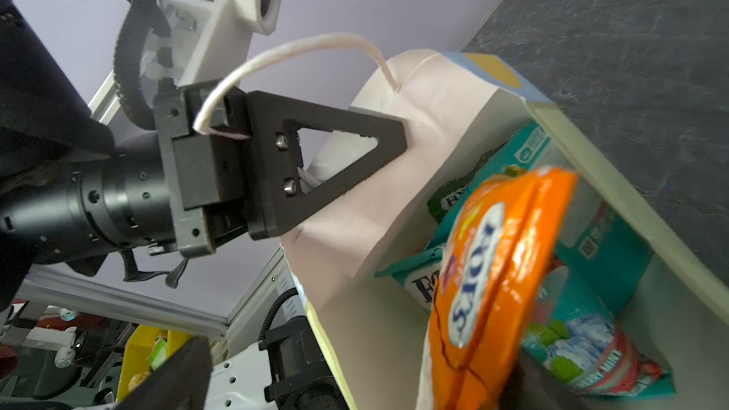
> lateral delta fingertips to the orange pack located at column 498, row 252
3.4cm right, more or less.
